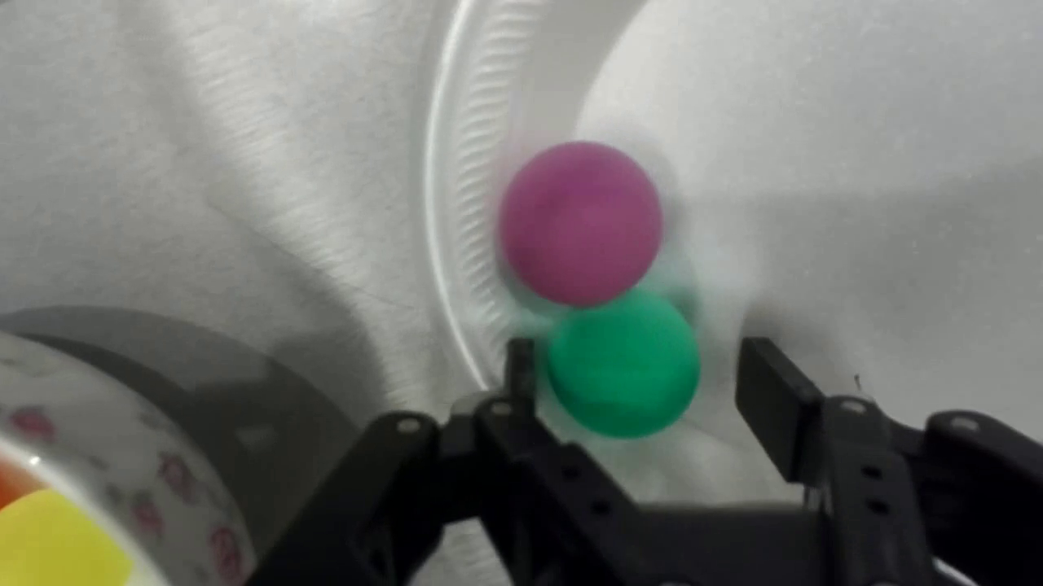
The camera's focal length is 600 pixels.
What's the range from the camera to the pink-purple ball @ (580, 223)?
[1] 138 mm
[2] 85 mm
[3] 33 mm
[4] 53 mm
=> [1] 138 mm
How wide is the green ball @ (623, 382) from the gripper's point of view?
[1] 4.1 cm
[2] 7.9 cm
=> [1] 4.1 cm
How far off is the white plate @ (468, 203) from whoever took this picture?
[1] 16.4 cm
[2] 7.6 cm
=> [1] 16.4 cm
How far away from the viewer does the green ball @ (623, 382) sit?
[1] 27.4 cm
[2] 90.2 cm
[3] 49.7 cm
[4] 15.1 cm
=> [4] 15.1 cm
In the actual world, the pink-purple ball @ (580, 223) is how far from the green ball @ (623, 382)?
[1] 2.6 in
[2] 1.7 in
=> [2] 1.7 in
